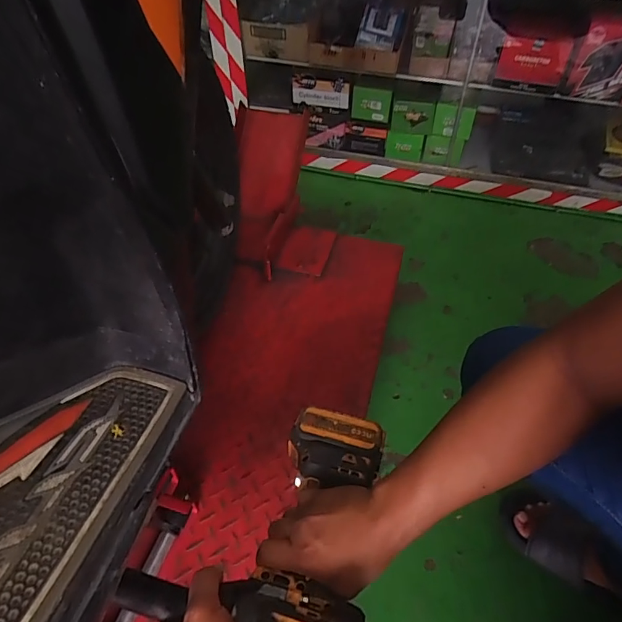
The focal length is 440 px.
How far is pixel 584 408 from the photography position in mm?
378

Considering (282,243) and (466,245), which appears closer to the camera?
(282,243)

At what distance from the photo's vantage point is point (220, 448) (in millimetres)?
680

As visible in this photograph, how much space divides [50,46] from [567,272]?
119.4 centimetres

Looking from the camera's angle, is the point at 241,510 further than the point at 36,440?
Yes

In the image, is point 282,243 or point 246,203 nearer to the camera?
point 282,243

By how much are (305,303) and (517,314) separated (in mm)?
516

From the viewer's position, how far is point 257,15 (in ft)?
3.886

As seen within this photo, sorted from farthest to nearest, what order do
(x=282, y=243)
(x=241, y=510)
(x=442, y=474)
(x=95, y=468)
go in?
(x=282, y=243) → (x=241, y=510) → (x=442, y=474) → (x=95, y=468)

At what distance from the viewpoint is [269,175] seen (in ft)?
3.875

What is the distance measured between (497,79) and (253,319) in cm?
83.3

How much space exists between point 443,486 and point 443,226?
92.4cm

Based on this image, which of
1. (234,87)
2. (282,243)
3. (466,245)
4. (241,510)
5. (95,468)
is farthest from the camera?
(234,87)

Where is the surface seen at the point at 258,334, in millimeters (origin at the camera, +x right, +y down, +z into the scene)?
(-95, 43, 813)

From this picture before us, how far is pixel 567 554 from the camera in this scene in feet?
2.130

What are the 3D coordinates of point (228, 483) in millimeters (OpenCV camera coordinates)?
(-117, 245, 645)

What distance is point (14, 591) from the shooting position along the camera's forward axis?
0.978 feet

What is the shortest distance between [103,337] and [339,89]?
1045 mm

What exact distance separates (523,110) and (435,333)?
0.867 meters

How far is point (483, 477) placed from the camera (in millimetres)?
408

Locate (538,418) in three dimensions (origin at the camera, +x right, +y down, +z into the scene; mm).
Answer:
(203, 96, 390)

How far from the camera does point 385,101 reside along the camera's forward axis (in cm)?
117.9

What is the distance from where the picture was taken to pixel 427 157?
1268 millimetres
